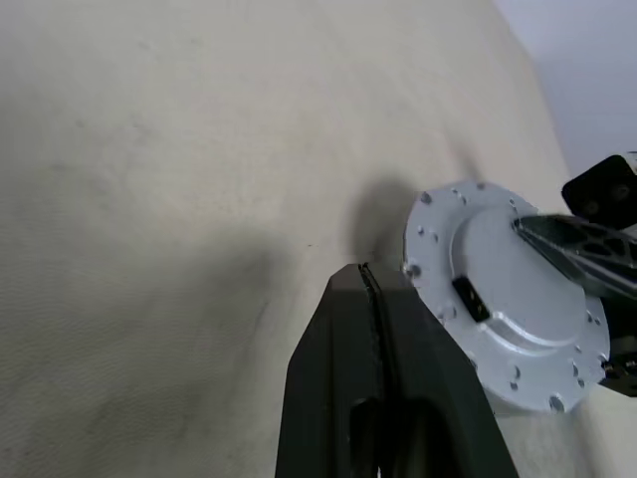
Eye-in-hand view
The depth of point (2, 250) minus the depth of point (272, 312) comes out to -1.7 inches.
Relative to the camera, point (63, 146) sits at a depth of 4.0 inches.
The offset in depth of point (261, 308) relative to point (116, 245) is 0.9 inches.
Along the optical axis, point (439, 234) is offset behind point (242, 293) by 1.0 inches.
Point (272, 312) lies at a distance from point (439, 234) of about 2.7 inches.
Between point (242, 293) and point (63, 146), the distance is 2.5 inches.
